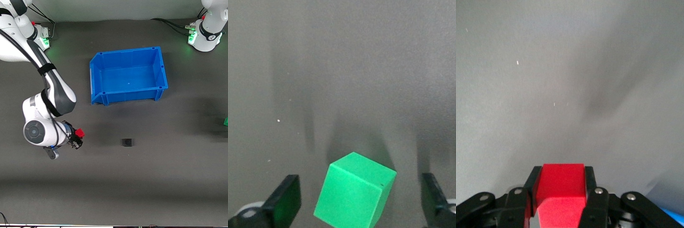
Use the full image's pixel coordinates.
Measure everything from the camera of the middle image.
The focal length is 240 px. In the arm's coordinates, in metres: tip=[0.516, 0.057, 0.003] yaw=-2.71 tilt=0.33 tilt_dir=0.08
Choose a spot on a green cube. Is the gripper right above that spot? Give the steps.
Green cube: at (354, 203)
Going straight down, the gripper lands at: (361, 192)
Error right in the picture ≈ 0.007 m, after correcting for the viewing angle (in raw pixels, the point is left of the landing spot)
Error up in the picture ≈ 0.004 m
Picture right, in the arm's axes = (cos(yaw), sin(yaw)) = (cos(-2.71), sin(-2.71)) = (-0.908, -0.418)
Picture up, in the arm's axes = (-sin(yaw), cos(yaw)) = (0.418, -0.908)
Move = error right × picture right + error up × picture up = 0.007 × (-0.908, -0.418) + 0.004 × (0.418, -0.908) = (-0.005, -0.007) m
Goal = tip + move = (0.516, 0.057) + (-0.005, -0.007) = (0.511, 0.050) m
Distance to move = √((-0.005)² + (-0.007)²) = 0.009 m
Lined up (within 0.02 m)? 0.009 < 0.02, so yes
